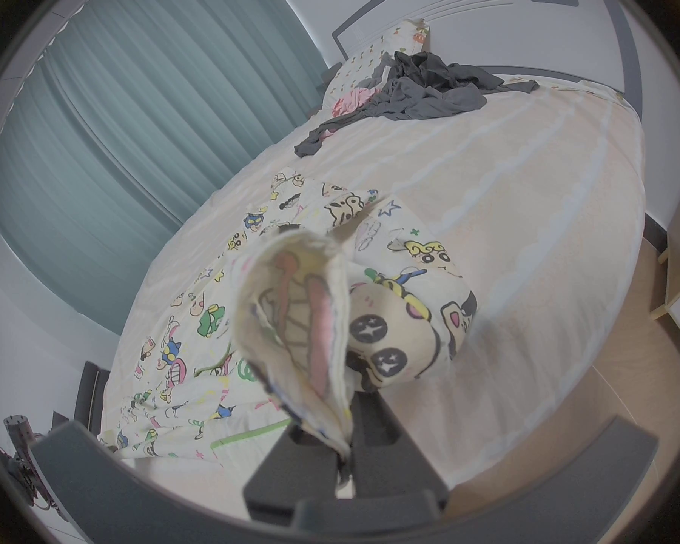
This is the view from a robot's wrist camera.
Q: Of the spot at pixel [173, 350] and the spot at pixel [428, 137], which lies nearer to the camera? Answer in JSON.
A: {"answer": "spot at pixel [173, 350]"}
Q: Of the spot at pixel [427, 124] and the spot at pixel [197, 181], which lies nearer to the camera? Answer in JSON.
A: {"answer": "spot at pixel [427, 124]"}
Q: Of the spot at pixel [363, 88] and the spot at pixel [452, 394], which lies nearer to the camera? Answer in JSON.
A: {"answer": "spot at pixel [452, 394]"}
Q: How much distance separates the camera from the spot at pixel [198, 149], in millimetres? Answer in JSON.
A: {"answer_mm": 1063}
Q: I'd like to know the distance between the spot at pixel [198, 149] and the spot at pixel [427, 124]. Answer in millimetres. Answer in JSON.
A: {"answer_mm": 1542}
